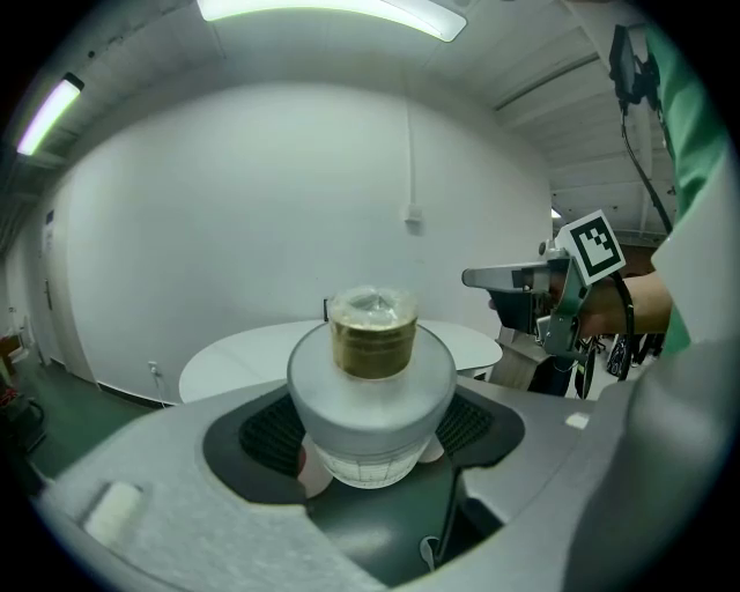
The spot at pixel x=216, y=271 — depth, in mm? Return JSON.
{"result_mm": 728}

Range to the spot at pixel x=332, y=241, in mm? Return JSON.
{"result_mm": 867}

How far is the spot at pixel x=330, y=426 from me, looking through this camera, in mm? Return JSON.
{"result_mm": 50}

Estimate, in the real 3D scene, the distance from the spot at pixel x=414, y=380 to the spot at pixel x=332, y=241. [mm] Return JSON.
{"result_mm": 888}

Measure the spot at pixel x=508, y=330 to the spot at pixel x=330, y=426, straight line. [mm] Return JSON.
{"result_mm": 1743}

